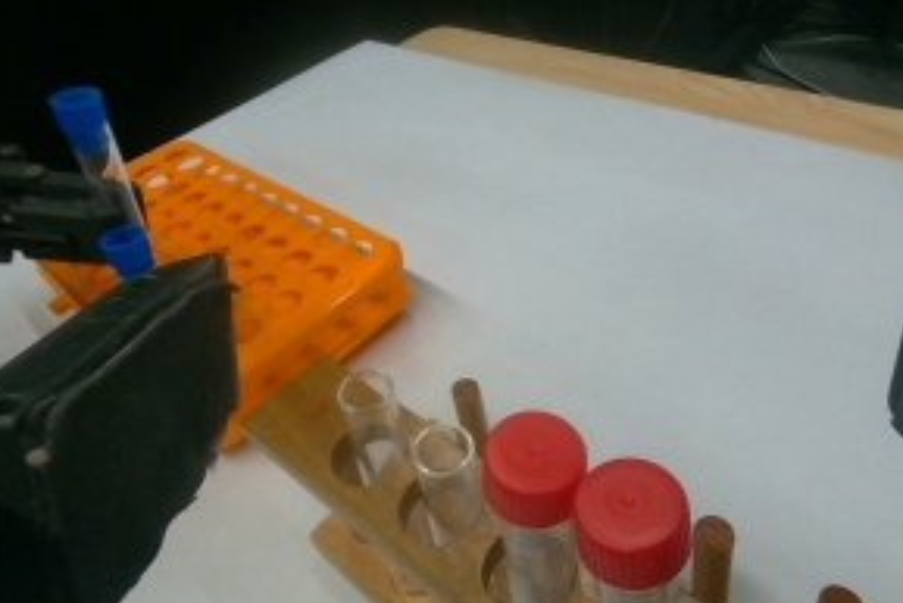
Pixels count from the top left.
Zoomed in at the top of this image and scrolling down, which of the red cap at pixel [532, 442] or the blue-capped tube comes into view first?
the blue-capped tube
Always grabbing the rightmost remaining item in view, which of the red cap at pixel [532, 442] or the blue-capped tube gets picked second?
the blue-capped tube
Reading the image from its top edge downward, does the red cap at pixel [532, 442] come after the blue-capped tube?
yes
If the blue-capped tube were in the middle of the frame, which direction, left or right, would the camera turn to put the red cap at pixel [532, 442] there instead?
right
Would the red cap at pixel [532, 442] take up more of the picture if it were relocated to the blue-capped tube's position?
no
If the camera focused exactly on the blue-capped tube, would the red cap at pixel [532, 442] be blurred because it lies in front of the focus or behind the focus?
in front of the focus
